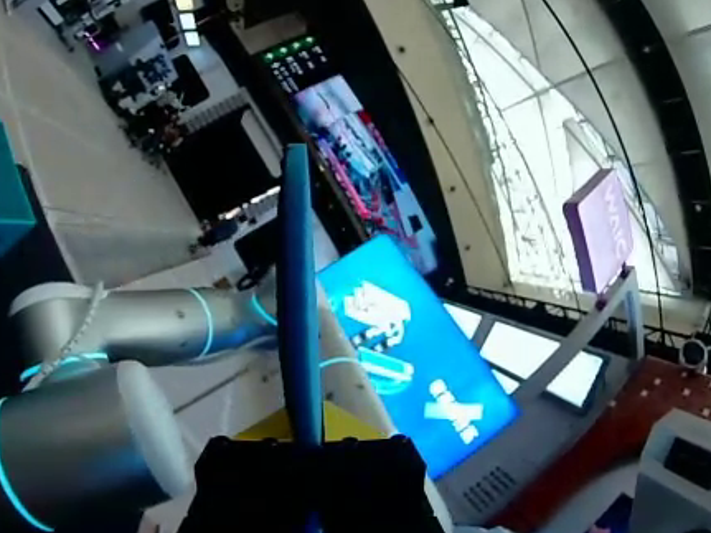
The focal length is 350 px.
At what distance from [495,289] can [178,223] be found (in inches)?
248.97

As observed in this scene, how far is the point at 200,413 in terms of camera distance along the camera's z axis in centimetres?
277.1

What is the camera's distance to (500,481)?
2120mm

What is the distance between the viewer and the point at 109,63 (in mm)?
4557

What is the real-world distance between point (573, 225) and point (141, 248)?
436.3 cm

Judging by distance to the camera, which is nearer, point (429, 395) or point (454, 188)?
point (429, 395)

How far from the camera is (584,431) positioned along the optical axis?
76.77 inches

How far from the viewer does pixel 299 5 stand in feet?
20.313

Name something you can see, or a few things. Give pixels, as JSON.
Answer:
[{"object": "insole", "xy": [297, 278]}]

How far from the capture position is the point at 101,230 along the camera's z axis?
2.808 m

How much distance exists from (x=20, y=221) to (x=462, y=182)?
22.897ft

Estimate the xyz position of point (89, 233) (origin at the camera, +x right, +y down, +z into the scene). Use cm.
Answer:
(-240.7, -31.2, 250.7)

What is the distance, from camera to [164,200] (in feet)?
19.015

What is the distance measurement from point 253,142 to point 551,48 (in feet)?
20.936

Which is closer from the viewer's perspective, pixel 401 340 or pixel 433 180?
pixel 401 340

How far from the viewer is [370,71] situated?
6488mm

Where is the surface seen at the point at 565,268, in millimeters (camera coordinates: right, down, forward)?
(3412, 21, 4934)
